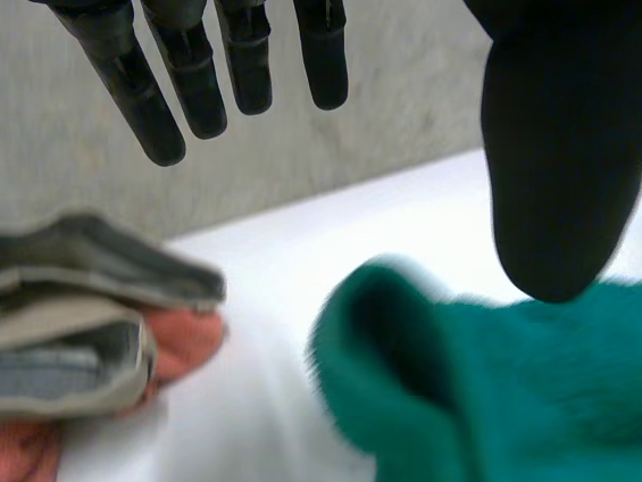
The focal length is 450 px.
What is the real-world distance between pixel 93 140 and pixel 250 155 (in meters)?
0.22

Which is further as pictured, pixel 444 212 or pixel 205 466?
pixel 444 212

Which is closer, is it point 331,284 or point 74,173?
point 331,284

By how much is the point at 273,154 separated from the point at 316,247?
0.788ft

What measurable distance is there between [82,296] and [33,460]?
0.317 feet

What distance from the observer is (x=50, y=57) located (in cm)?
56.8

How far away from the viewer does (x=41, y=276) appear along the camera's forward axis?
0.28 m

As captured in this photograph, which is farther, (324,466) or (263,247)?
(263,247)

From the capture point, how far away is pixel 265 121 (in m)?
0.67

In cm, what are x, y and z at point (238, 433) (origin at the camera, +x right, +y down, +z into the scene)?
(-4.8, 11.3, 26.2)

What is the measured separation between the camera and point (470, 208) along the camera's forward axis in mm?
511

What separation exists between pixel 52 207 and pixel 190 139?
0.21 m

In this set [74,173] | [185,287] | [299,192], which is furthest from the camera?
[299,192]

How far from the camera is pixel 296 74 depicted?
2.183 feet

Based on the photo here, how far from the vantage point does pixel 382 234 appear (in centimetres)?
49.6

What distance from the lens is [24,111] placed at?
22.70 inches

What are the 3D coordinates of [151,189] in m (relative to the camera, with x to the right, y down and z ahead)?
(-0.246, -0.075, 0.651)

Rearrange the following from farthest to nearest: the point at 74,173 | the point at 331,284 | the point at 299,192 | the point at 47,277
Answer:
the point at 299,192 > the point at 74,173 > the point at 331,284 > the point at 47,277

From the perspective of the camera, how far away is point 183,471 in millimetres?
245

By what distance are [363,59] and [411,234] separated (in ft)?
1.15

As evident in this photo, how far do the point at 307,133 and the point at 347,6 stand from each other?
196 mm

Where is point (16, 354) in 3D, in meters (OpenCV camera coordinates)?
(-0.171, 0.063, 0.251)

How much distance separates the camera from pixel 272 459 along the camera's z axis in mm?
238
